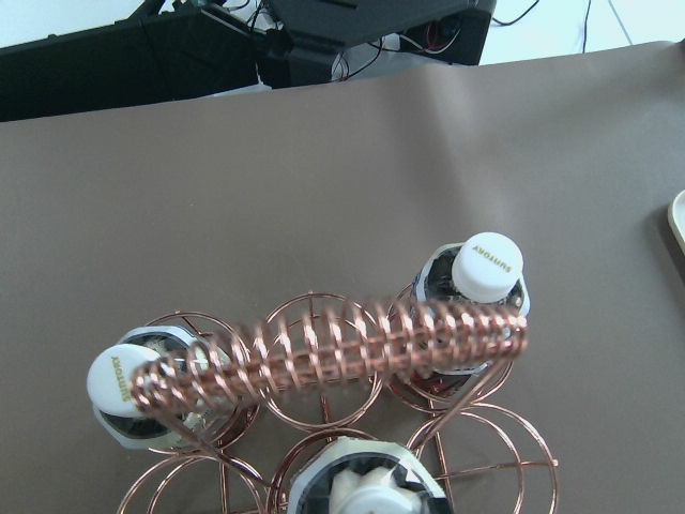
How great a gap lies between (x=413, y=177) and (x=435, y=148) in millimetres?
43

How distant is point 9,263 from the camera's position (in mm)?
452

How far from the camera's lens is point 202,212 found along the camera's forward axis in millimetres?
479

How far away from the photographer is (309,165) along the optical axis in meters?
0.50

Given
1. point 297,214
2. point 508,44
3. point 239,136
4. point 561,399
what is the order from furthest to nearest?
point 508,44 > point 239,136 > point 297,214 > point 561,399

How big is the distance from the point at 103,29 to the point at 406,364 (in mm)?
538

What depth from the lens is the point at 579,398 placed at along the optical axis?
42.5 centimetres

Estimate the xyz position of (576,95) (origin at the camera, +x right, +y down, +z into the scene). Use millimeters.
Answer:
(258, -182, 550)

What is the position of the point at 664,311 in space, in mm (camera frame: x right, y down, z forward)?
(297, 47, 459)

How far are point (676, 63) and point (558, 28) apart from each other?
0.21 m

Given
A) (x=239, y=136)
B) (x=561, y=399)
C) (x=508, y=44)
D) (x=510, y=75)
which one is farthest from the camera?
(x=508, y=44)

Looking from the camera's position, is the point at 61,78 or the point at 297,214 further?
the point at 61,78

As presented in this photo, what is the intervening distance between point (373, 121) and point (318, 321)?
0.23 meters

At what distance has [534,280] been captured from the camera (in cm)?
46.6

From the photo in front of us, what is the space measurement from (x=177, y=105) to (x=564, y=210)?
0.41 meters

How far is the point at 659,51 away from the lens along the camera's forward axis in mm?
580

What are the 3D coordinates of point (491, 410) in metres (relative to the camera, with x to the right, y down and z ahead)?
(0.125, 0.127, 0.419)

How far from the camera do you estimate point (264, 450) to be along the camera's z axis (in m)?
0.40

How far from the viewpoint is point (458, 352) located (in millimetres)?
120

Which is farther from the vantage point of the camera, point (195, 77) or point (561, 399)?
point (195, 77)

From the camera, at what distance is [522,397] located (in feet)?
1.39

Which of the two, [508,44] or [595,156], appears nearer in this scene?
[595,156]

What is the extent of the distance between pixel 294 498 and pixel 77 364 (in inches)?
11.43
